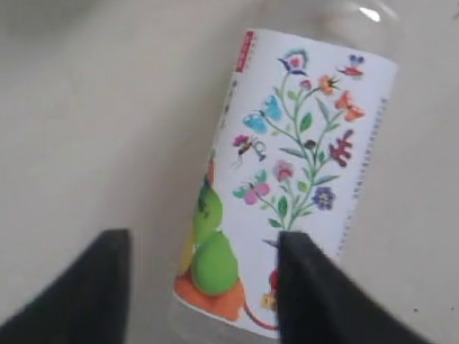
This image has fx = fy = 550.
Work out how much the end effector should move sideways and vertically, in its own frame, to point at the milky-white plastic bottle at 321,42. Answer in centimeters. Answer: right 4 cm and up 3 cm
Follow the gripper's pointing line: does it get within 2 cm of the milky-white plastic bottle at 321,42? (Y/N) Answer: N
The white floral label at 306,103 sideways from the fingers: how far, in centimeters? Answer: right 4 cm
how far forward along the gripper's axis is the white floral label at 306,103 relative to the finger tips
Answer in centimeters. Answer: about 9 cm
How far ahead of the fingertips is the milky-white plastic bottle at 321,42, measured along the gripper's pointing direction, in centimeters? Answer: about 10 cm
